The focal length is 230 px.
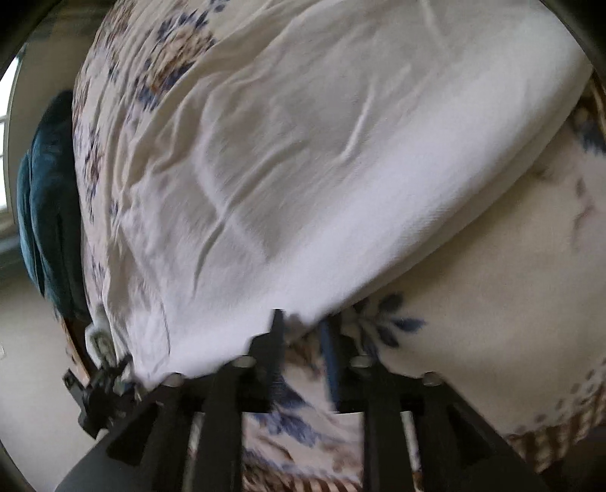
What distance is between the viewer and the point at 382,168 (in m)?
0.108

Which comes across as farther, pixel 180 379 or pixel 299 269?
pixel 299 269

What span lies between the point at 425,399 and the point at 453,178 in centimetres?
9.2

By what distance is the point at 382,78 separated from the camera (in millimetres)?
95

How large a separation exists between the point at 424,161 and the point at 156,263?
25.9 centimetres

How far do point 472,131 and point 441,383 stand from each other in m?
0.109

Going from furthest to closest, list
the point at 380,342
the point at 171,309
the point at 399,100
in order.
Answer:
the point at 171,309 → the point at 380,342 → the point at 399,100

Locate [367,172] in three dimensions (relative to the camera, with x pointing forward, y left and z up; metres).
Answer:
(0.114, -0.032, 0.046)

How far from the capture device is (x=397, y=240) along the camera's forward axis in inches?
3.98

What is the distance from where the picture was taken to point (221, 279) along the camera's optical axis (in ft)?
0.591

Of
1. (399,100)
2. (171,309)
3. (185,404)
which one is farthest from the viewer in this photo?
(171,309)

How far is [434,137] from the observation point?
0.089 m

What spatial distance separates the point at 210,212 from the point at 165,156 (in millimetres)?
90

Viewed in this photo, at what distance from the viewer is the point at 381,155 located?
0.108 m

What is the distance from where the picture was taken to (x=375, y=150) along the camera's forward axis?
11.0 cm

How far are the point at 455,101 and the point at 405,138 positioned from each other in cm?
3.7

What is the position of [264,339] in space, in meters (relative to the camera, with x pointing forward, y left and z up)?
(0.093, 0.018, -0.034)

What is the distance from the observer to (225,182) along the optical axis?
15.7 centimetres

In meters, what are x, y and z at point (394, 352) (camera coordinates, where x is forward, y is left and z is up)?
(0.132, -0.056, -0.059)

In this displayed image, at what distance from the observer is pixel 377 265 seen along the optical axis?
107 millimetres

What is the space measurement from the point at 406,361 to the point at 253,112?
0.198 meters

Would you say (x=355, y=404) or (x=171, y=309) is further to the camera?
(x=171, y=309)

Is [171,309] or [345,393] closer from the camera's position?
[345,393]
